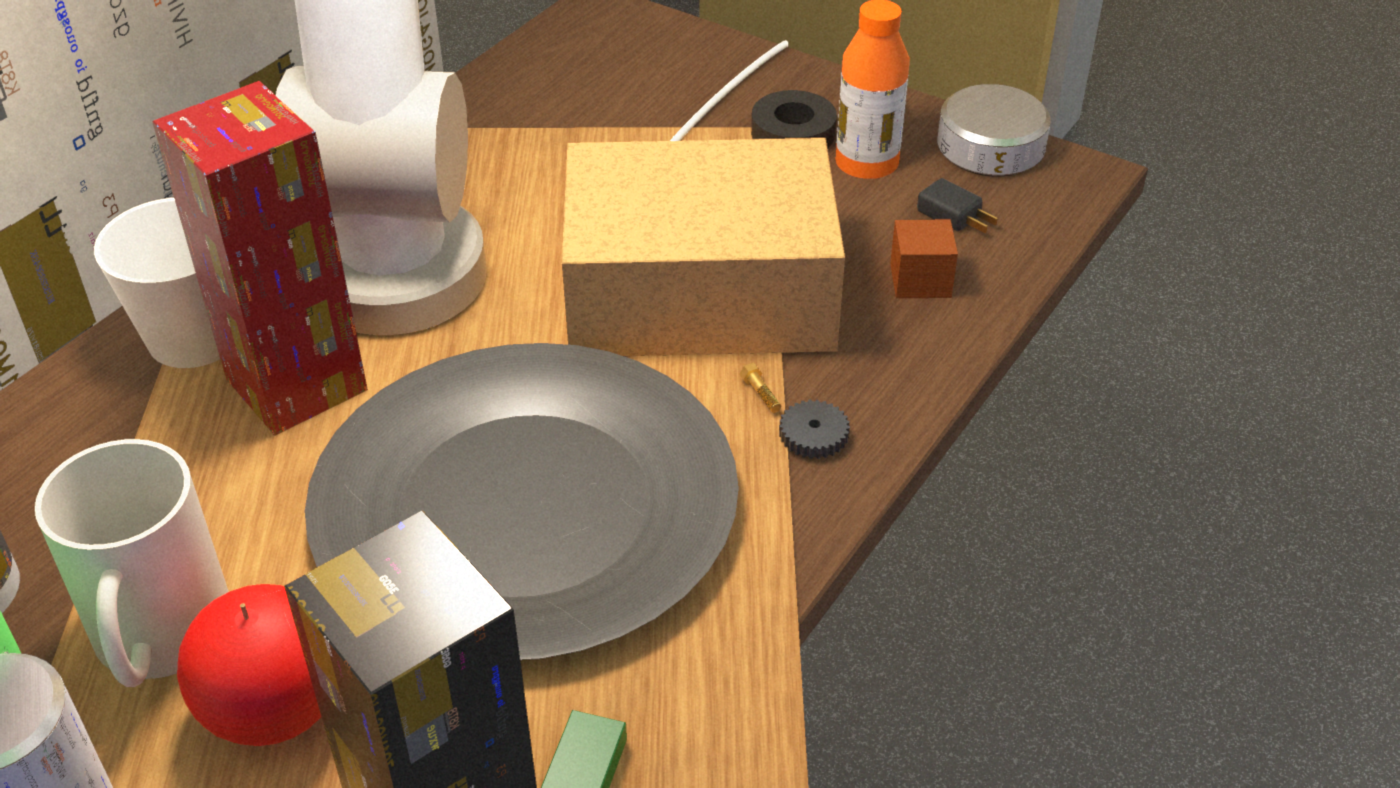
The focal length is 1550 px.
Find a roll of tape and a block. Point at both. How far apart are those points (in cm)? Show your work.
Roll of tape: at (797, 111), depth ≈ 124.9 cm
Block: at (923, 259), depth ≈ 107.6 cm
Difference in the image plane ≈ 15.5 cm
Depth difference = 124.9 - 107.6 = 17.3 cm
Total distance = √(difference in the image plane² + depth difference²) = √(15.5² + 17.3²) = 23.2 cm
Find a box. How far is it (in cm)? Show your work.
Location: (702, 247)
Edge pixels: (562, 250), (842, 244)
Apparent size = √((842 - 562)² + (250 - 244)²) = 280 px
Physical size ≈ 18.2 cm
Distance = focal length · physical size / apparent size = 1550 · 18.2 / 280 = 100.8 cm
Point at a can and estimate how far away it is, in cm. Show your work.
Location: (993, 130)
Edge pixels: (939, 123), (1047, 137)
Apparent size = √((1047 - 939)² + (137 - 123)²) = 109 px
Physical size ≈ 8.3 cm
Distance = focal length · physical size / apparent size = 1550 · 8.3 / 109 = 118.0 cm
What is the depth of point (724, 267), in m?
1.00
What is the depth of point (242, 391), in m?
1.01
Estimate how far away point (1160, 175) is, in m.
2.31
